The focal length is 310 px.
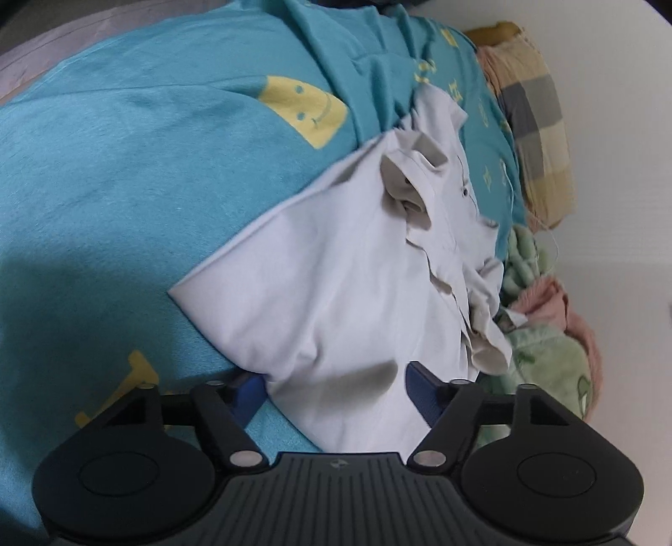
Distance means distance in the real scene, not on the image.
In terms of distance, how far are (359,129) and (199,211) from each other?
14.5 centimetres

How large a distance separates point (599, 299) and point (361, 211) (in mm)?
1408

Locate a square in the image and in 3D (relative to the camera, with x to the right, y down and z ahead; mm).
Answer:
[305, 109], at (-21, -113, 169)

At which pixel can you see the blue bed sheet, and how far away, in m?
(126, 168), 0.100 m

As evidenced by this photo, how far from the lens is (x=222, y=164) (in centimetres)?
13.7

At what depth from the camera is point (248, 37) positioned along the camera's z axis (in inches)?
6.11

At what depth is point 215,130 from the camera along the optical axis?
0.423 ft

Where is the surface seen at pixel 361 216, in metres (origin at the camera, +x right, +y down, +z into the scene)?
(0.013, -0.044, 0.177)

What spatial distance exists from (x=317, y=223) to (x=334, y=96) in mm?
101

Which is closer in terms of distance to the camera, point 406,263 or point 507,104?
point 406,263

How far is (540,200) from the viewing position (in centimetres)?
92.4

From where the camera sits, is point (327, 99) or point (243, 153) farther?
point (327, 99)

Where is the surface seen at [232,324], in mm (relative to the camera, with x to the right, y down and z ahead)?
(-48, 14, 133)

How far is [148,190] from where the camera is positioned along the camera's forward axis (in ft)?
0.361

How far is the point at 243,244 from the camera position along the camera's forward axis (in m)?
0.143

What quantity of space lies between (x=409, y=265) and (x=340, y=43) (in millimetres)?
198

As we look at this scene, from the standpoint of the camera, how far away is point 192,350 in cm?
12.9

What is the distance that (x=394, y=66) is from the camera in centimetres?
25.4

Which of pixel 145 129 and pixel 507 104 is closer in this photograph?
pixel 145 129
